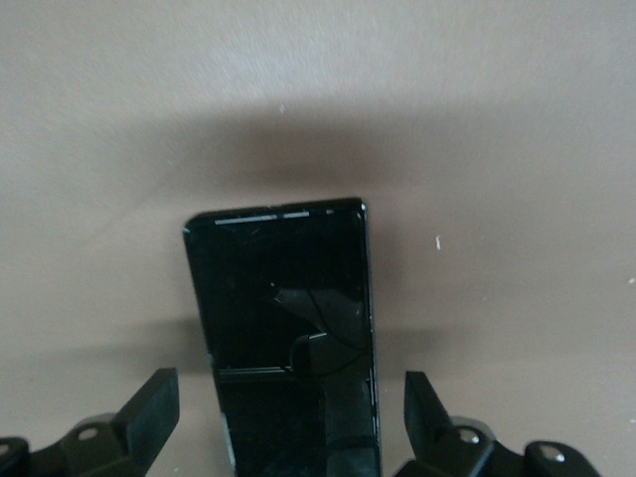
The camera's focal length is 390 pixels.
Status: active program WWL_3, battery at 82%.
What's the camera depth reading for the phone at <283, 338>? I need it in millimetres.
161 mm
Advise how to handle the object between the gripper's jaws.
Grip it gently by its side edges and avoid pressing on the glossy screen.
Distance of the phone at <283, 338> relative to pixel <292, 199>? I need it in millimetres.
58 mm
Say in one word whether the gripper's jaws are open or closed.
Open
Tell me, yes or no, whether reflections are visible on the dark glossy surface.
Yes, reflections are visible on the dark glossy surface.
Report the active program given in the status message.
The active program is WWL_3.
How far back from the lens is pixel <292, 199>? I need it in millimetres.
154 mm
